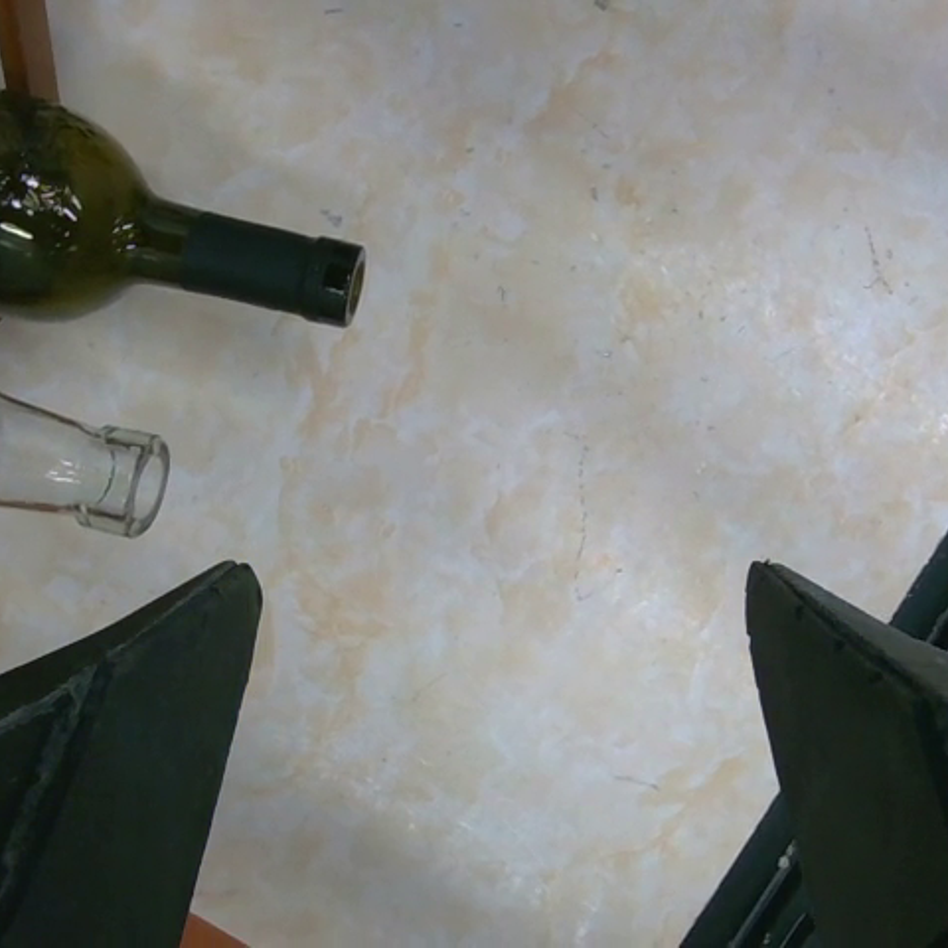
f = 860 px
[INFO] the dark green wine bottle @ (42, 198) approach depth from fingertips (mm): 161
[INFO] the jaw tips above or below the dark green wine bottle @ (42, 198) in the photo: below
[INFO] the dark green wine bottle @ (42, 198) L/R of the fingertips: left
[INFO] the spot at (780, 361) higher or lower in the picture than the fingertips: higher
